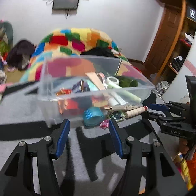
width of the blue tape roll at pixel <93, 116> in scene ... 4.0 cm.
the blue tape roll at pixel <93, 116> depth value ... 15.7 cm.
